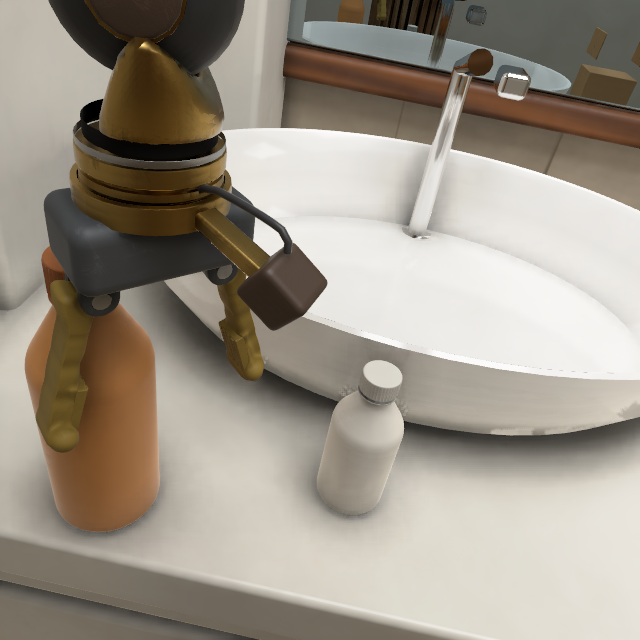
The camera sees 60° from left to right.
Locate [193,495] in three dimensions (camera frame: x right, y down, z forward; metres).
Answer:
(-0.098, 0.136, 0.428)

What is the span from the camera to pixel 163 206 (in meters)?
0.23

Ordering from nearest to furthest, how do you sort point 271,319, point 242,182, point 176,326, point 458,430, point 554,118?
1. point 271,319
2. point 458,430
3. point 176,326
4. point 242,182
5. point 554,118

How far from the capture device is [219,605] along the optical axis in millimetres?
396

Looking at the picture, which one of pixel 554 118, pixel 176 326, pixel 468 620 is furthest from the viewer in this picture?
pixel 554 118

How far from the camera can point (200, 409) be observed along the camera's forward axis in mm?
498

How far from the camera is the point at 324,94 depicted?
1047 millimetres

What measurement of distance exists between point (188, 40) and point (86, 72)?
0.49 meters

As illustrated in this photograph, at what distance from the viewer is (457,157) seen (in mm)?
789

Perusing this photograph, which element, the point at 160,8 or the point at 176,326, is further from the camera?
the point at 176,326

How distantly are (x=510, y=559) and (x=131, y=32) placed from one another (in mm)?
425

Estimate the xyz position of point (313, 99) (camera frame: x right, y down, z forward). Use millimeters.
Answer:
(-12, -420, 1056)

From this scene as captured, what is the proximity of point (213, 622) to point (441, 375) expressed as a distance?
364 millimetres

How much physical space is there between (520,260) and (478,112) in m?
0.32

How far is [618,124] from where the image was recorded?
36.88 inches

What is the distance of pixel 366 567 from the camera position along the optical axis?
404 mm

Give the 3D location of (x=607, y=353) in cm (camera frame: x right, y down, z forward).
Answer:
(33.4, 3.9, 64.3)

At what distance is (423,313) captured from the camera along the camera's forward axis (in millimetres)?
650

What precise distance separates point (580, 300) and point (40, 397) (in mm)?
661

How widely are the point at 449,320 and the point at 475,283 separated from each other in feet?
0.34

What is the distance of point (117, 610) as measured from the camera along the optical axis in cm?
60.9

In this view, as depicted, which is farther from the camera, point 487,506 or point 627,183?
point 627,183

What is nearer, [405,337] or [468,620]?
[468,620]
